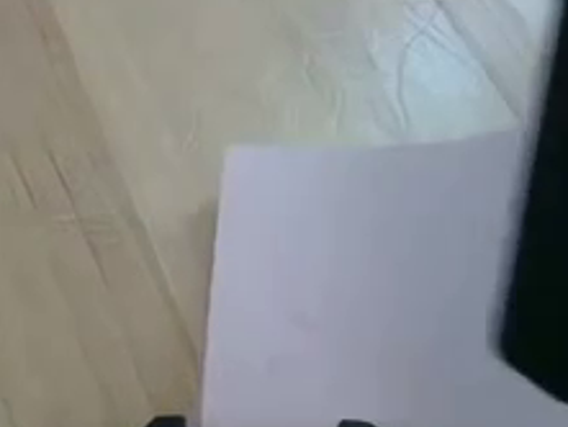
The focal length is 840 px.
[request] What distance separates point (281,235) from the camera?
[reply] I'd say 108 mm.
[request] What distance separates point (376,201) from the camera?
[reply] I'd say 115 mm.
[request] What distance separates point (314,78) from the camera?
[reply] I'd say 124 mm.
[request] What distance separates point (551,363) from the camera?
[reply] I'd say 102 mm.
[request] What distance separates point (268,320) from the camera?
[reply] I'd say 103 mm.
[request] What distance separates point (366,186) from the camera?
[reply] I'd say 116 mm.
